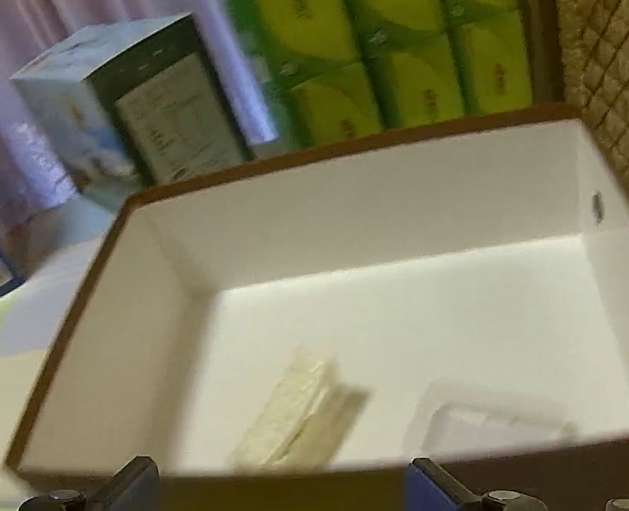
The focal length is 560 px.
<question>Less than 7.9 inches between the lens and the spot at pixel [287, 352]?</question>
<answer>no</answer>
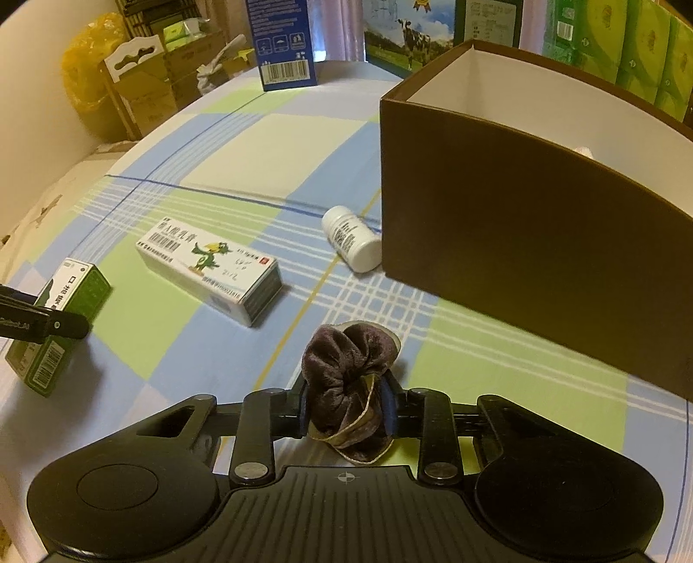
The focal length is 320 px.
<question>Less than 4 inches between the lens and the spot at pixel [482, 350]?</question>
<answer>no</answer>
